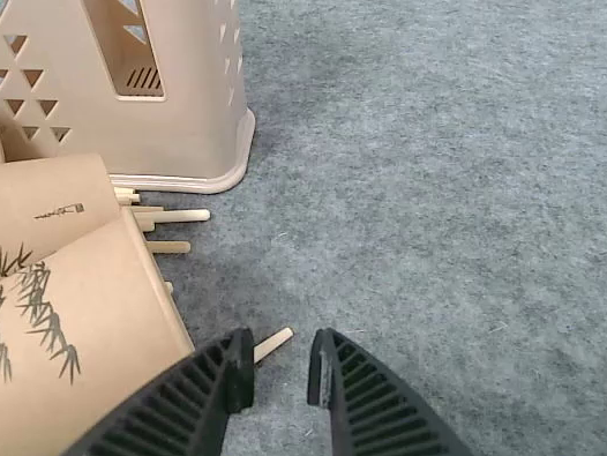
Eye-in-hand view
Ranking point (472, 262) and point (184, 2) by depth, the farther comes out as point (472, 262).
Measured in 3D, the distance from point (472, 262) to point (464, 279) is 1 centimeter.
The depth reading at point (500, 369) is 20 centimeters.
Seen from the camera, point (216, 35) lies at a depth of 22 centimeters.
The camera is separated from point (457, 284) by 23 centimeters.
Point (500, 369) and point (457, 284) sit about 4 centimeters from each other.
